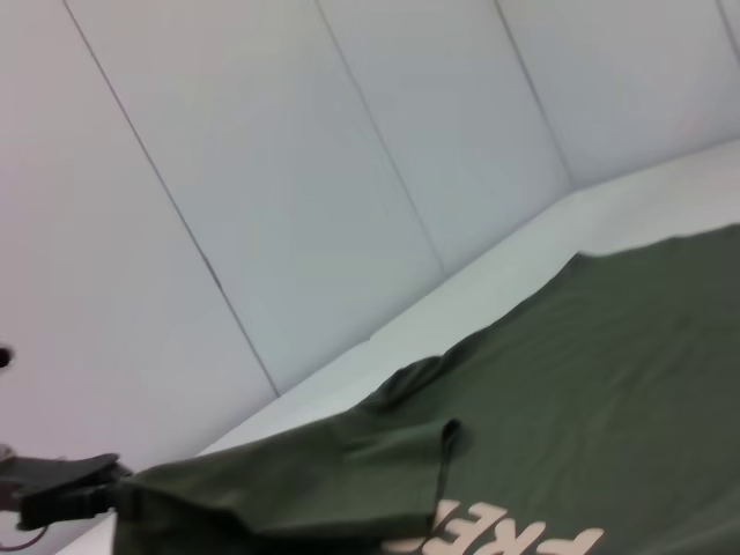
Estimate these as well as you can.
Along the viewing axis, the surface at (274,52) lies beyond the surface at (31,289) by 9 inches.
The surface at (250,367) and the surface at (310,80) sit about 18 inches from each other.
Along the camera's viewing axis, the surface at (310,80) is 44 inches out.
From where the picture was taken, the surface at (405,254) is about 48 inches away.
The z-distance from the camera to the surface at (463,378) is 27 inches.
